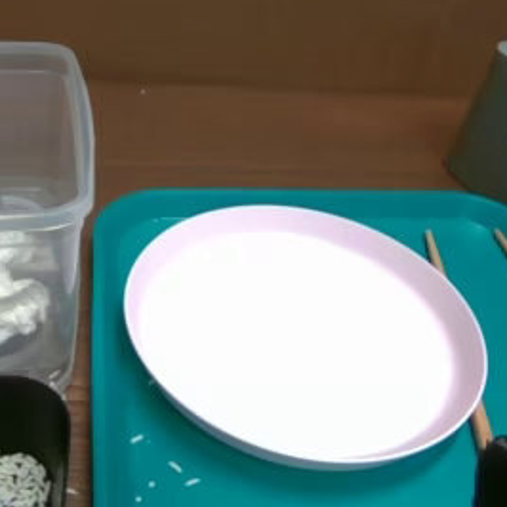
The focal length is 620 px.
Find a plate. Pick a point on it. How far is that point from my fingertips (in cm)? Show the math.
Where the fingertips would meet: at (176, 461), depth ≈ 9.5 cm
Plate: at (305, 334), depth ≈ 33.3 cm
Ahead = object depth - fingertip depth = 33.3 - 9.5 = 23.8 cm
Right of the fingertips ≈ 6.7 cm
Down from the fingertips ≈ 1.6 cm
Straight-line distance = √(ahead² + right² + down²) = √(23.8² + 6.7² + 1.6²) = 24.8 cm
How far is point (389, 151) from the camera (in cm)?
53.1
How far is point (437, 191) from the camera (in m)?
0.442
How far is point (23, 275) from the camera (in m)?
0.285
